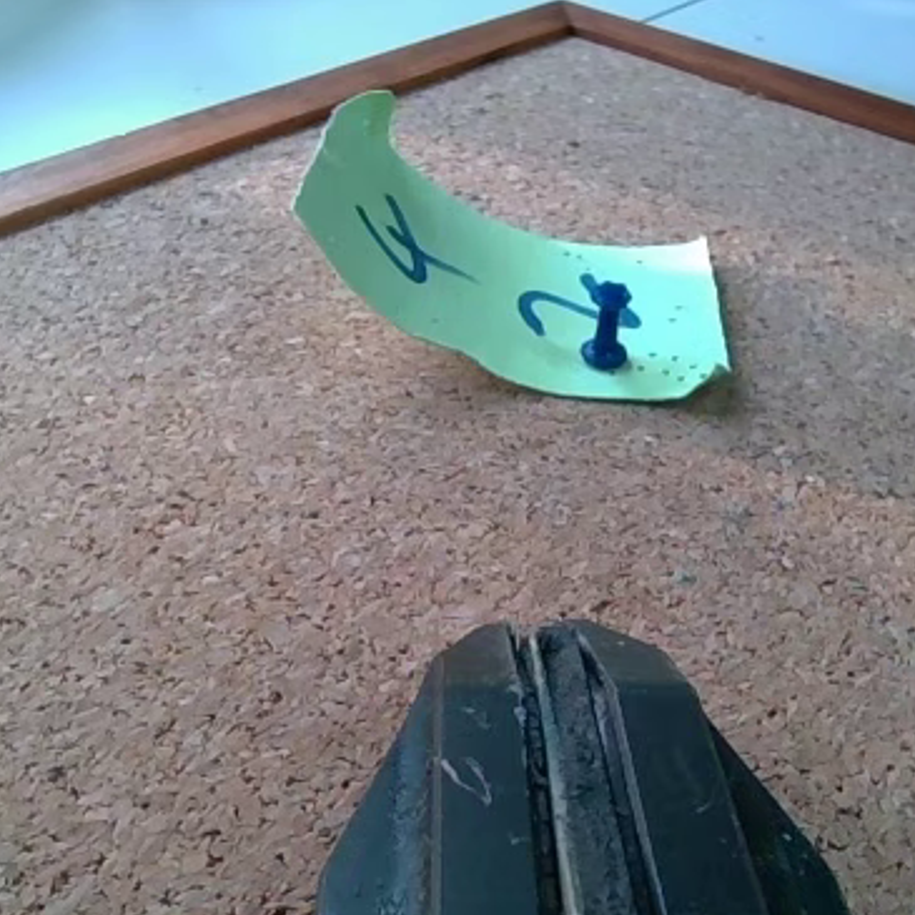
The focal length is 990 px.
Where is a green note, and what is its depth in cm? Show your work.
Position in the image: (487, 289)
Edge pixels: (308, 171), (727, 366)
Apparent size = √((727 - 308)² + (366 - 171)²) = 462 px
True size ≈ 7.3 cm
Distance = focal length · true size / apparent size = 990 · 7.3 / 462 = 15.6 cm
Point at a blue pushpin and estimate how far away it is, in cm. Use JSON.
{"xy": [605, 352], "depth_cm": 16.0}
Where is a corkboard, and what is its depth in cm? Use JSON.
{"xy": [71, 545], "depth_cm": 12.5}
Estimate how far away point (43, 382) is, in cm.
14.9
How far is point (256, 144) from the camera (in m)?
0.215
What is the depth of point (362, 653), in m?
0.115
